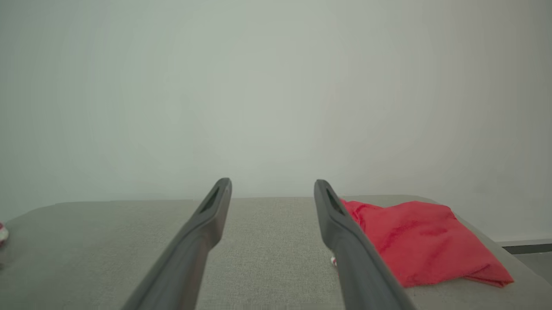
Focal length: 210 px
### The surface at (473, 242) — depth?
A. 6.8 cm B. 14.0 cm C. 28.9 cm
C

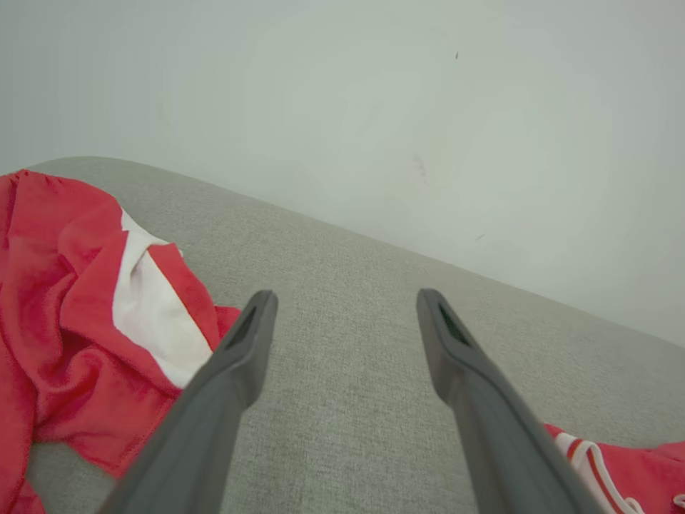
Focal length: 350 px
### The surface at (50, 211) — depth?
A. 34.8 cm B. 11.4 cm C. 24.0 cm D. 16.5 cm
C

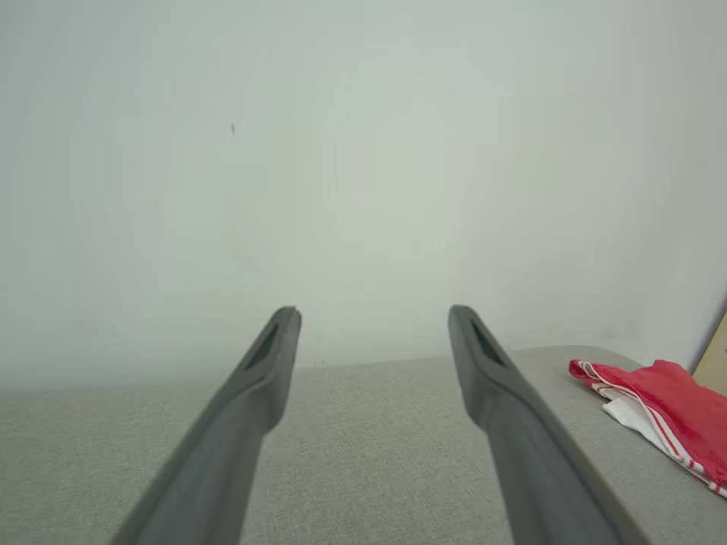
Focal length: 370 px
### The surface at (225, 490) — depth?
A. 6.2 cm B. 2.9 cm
A

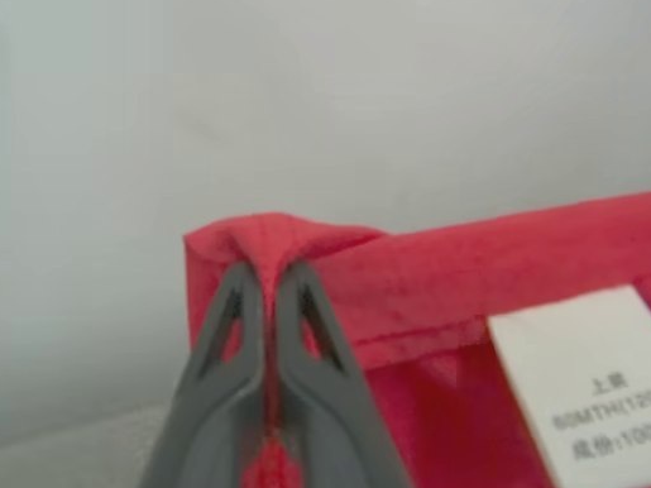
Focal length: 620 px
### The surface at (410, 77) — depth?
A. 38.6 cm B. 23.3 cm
A

